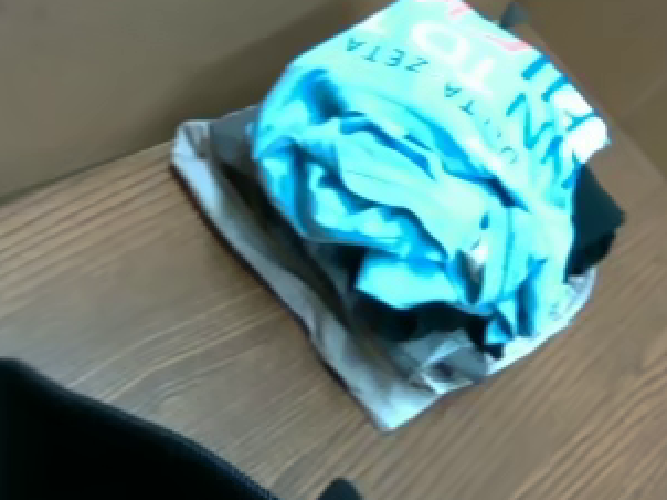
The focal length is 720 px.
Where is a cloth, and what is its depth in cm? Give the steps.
Pixel: (429, 131)
Opposite edges: (290, 66), (569, 253)
Size in the image = √((569 − 290)² + (253 − 66)²) = 336 px
True size ≈ 22.7 cm
Distance from the camera = focal length × true size ÷ size in the image = 720 × 22.7 ÷ 336 = 48.6 cm
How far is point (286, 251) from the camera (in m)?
0.515
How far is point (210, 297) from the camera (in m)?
0.517
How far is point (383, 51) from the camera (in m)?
0.477
